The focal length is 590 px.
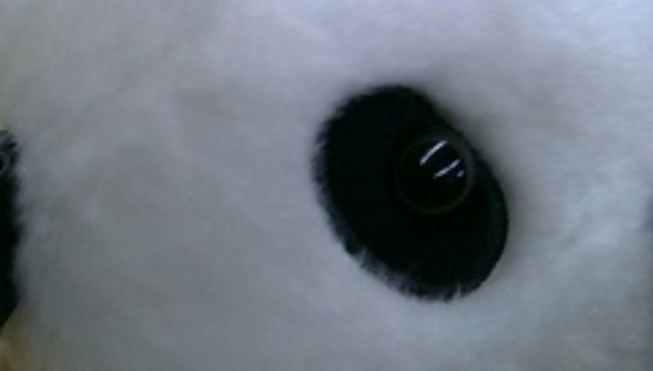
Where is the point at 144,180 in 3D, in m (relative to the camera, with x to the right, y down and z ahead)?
(-0.022, -0.001, 0.070)

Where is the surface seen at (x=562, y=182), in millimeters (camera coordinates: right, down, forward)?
(27, 0, 73)

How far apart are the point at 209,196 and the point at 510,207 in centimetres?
3.6

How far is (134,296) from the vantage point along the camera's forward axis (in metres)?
0.072

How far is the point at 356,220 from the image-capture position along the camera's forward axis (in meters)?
0.072

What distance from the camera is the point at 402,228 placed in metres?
0.072

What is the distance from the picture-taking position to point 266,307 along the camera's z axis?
7.0cm

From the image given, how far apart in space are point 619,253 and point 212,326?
0.049m

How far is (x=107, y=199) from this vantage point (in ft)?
0.235

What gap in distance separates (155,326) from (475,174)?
4.3cm

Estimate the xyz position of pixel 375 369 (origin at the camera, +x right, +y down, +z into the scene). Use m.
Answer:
(0.006, 0.023, 0.075)

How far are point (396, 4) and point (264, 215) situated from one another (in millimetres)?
31

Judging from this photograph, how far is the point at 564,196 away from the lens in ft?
0.239

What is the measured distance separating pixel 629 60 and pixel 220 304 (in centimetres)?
5.7

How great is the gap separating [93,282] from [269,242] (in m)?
0.024

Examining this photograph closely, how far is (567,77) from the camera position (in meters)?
0.072

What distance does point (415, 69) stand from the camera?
7.0 centimetres

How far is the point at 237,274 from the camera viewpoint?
7.0 cm
